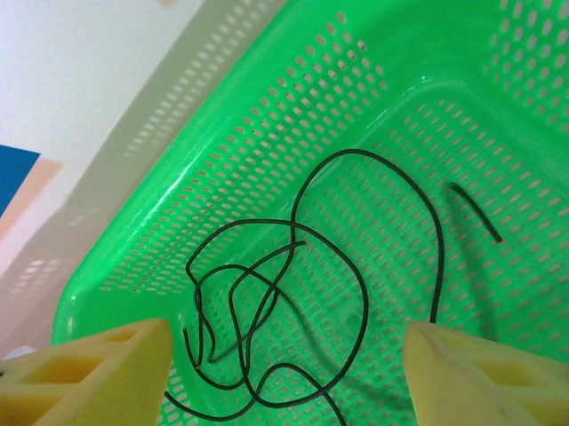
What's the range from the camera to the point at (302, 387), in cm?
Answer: About 24.6 cm from the camera.
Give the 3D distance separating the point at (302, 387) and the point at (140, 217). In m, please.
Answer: My estimate is 0.162 m.
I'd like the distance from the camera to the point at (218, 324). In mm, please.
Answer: 290 mm from the camera.
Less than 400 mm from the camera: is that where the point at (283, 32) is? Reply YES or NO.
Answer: YES
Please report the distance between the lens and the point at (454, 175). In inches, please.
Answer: About 8.2 in.
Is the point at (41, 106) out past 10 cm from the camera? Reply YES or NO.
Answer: YES
